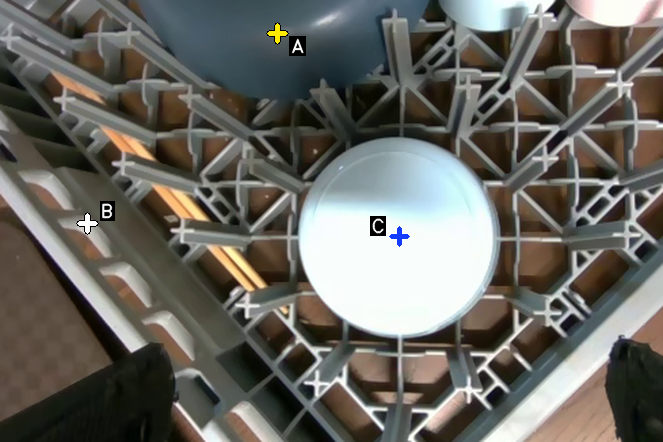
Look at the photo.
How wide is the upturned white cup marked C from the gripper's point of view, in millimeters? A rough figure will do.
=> 101 mm
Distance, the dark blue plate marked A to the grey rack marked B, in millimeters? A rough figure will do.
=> 164 mm
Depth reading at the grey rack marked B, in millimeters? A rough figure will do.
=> 266 mm
